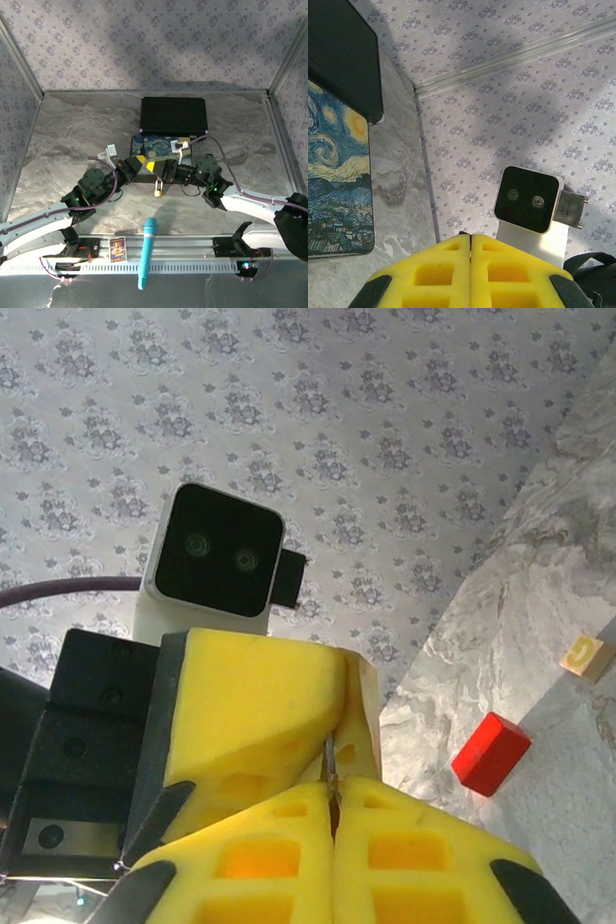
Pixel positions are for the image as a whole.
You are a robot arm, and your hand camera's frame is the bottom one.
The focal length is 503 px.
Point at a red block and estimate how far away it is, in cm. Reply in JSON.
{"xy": [489, 753], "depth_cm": 39.7}
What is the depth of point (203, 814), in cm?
10.7
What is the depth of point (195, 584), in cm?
17.4
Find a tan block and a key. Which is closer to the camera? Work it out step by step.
Tan block: pixel (583, 655), depth ~ 37.7 cm
Key: pixel (330, 757), depth ~ 9.9 cm
Comparison: 9.9 < 37.7
Closer: key
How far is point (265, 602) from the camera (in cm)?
18.6
